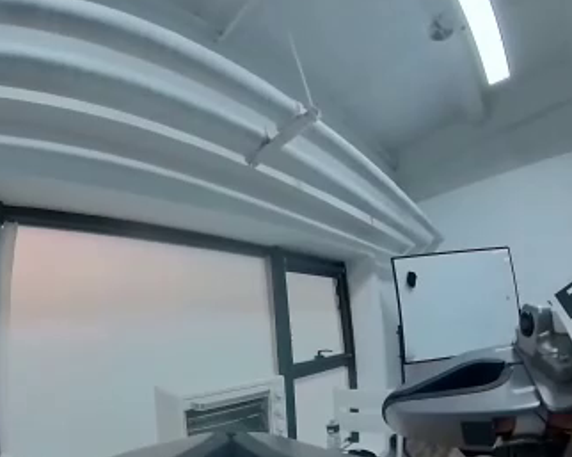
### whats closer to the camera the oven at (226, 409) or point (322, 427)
the oven at (226, 409)

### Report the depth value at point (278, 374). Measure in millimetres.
about 1596 millimetres

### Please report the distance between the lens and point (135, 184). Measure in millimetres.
about 1027 millimetres

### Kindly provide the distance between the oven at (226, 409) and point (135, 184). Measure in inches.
about 37.4 inches

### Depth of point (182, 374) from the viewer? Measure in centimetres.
about 115.5 centimetres

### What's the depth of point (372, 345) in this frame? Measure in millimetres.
about 2151 millimetres

